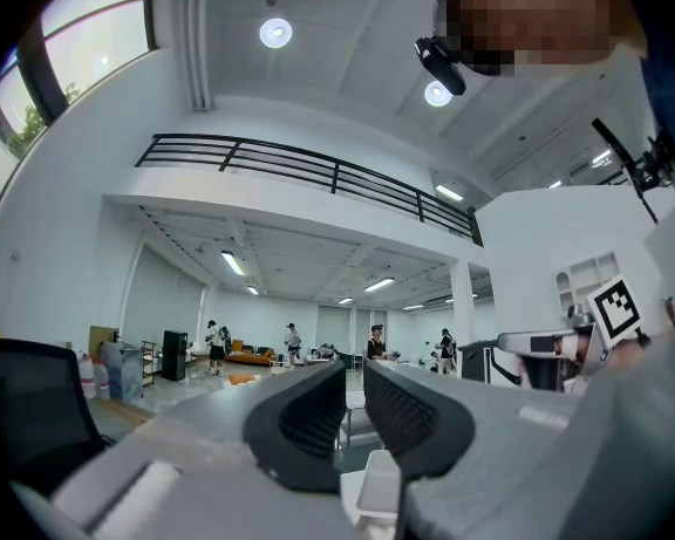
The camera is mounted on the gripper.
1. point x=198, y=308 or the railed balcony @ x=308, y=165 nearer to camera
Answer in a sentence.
Pretty sure it's the railed balcony @ x=308, y=165.
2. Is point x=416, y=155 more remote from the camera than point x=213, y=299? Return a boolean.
false
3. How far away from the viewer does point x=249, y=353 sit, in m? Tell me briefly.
5.24 m from the camera.
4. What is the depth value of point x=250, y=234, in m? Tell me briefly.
2.64 m or so.
